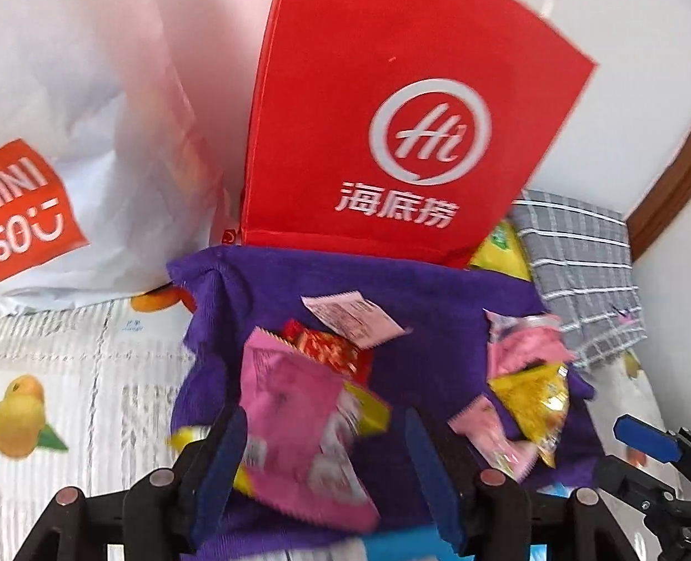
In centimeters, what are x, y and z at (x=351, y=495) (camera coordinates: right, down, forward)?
(0.4, 9.7, 13.3)

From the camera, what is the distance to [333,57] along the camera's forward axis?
0.160 meters

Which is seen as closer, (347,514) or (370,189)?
(347,514)

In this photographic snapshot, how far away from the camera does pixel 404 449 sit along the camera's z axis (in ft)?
0.699

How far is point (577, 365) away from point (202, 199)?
387mm

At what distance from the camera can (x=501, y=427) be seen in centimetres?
22.5

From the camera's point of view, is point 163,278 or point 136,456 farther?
point 163,278

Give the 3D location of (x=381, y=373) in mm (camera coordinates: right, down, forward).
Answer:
(28, 70, 251)

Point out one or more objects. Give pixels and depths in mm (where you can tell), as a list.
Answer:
- pale pink packet [351,319]: 249 mm
- purple cloth [437,316]: 306 mm
- bright pink packet [299,427]: 141 mm
- red packet [326,352]: 225 mm
- red Hi paper bag [387,122]: 198 mm
- white Miniso bag [26,161]

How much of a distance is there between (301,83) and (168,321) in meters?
0.188

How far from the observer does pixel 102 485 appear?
0.139 metres

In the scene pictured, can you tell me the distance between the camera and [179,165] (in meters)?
0.191

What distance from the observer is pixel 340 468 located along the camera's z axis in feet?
0.445

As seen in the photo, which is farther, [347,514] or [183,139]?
[183,139]

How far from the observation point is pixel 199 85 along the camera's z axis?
23.6 cm

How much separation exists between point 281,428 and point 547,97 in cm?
27.1

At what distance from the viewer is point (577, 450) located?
0.745ft

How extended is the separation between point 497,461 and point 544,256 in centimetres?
24.3
